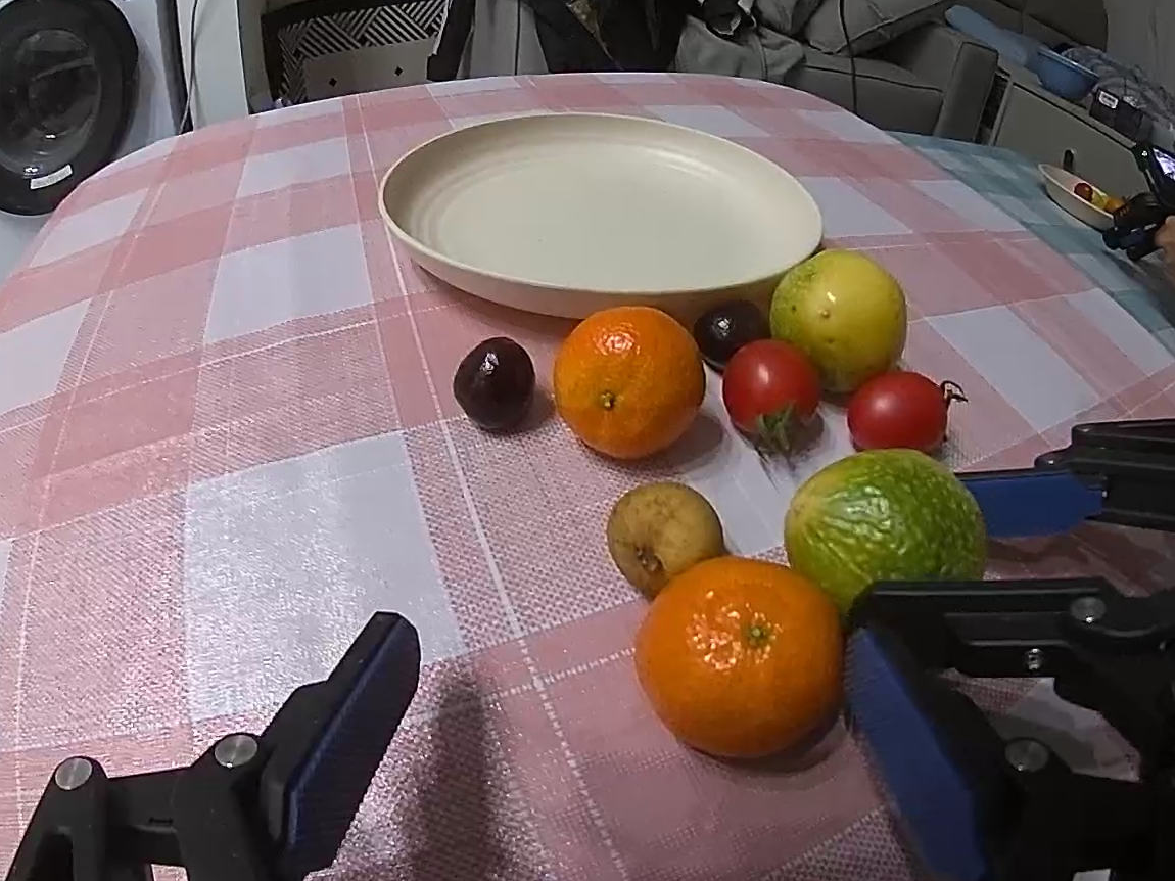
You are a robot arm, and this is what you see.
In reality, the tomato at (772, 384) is 3.7 cm wide.
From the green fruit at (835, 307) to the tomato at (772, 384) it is 4.0 cm.
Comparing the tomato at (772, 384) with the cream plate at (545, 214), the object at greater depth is the cream plate.
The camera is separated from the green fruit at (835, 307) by 21.8 cm.
